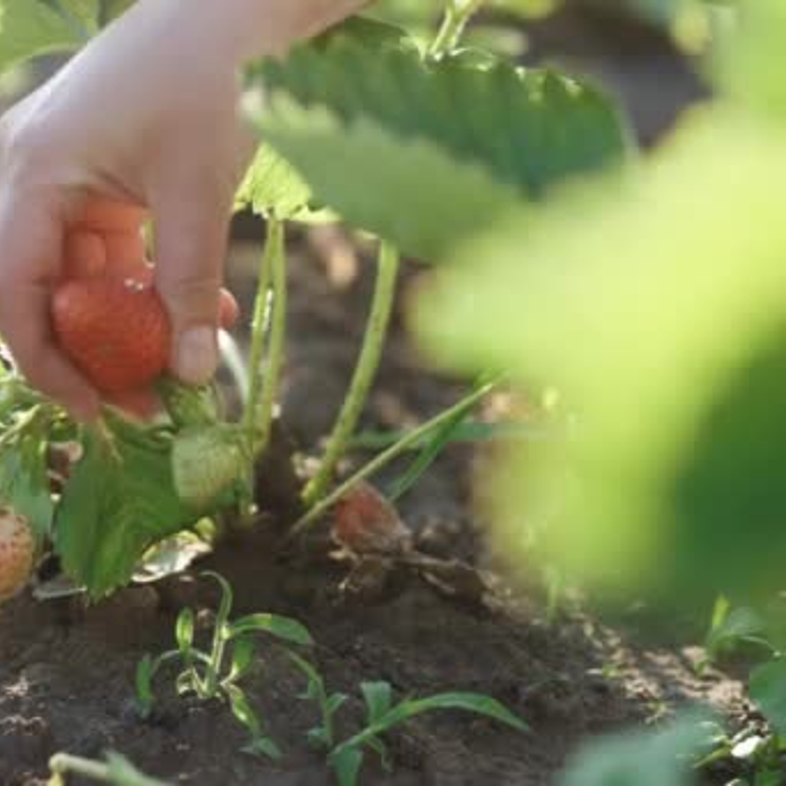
Input: What width must the gripper clear to close on the red strawberry at pixel (113, 332)? Answer in millimeters.
Output: 35 mm.
Input: I need to know which of the plant stem at pixel (359, 375) and the red strawberry at pixel (113, 332) is farther from the camera.
Output: The plant stem.
Input: What is the distance between the plant stem at pixel (359, 375) and the red strawberry at pixel (113, 332), measured point to point? Answer in millimeters.
Output: 165 mm.
Input: Before I go further, how long is the green leaf at pixel (426, 134)? Answer in millimeters.
Output: 86 mm.
